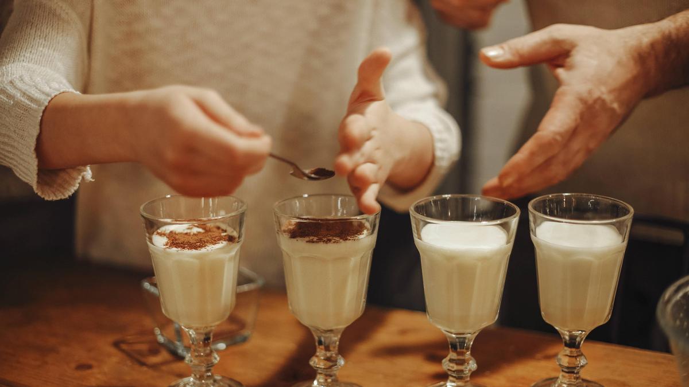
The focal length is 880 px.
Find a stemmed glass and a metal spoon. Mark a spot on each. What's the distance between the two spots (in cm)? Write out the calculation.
Stemmed glass: at (463, 269), depth ≈ 64.0 cm
Metal spoon: at (306, 173), depth ≈ 65.2 cm
Offset in the image plane ≈ 13.5 cm
Depth offset = 65.2 - 64.0 = 1.2 cm
Straight-line distance = √(offset in the image plane² + depth offset²) = √(13.5² + 1.2²) = 13.6 cm
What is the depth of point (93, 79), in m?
0.736
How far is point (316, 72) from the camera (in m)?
0.856
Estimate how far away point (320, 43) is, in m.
0.846
